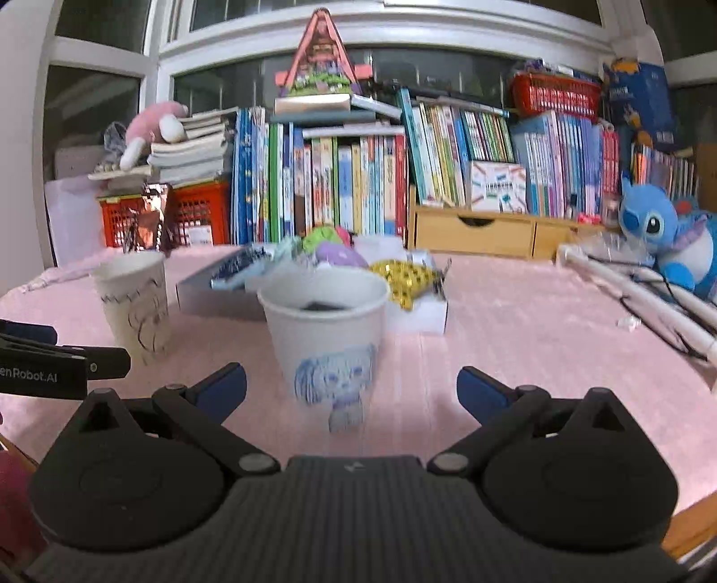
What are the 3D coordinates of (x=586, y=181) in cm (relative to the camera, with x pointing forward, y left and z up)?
(57.8, -51.0, 22.9)

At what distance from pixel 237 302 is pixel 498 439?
313 mm

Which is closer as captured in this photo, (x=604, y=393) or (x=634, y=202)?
(x=604, y=393)

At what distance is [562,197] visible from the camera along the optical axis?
1.925ft

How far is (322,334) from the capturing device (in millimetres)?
166

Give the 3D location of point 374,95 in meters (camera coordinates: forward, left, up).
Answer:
(0.640, -0.043, 0.411)

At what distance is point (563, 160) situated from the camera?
0.568m

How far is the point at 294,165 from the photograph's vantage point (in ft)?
2.097

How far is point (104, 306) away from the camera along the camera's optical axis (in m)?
0.229

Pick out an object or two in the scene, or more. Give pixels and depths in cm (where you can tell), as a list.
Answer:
- green scrunchie (320,235)
- blue puppy drawing (340,374): 18.1 cm
- white box (211,292): 33.5 cm

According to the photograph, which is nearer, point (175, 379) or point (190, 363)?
point (175, 379)

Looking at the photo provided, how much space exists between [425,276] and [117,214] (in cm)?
73.5

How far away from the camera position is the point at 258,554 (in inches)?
1.32

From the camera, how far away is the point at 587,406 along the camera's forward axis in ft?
0.225

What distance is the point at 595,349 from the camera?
0.277 metres

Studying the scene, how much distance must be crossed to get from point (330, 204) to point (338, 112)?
192 millimetres

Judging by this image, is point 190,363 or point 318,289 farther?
point 190,363

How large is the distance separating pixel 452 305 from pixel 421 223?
26.5cm
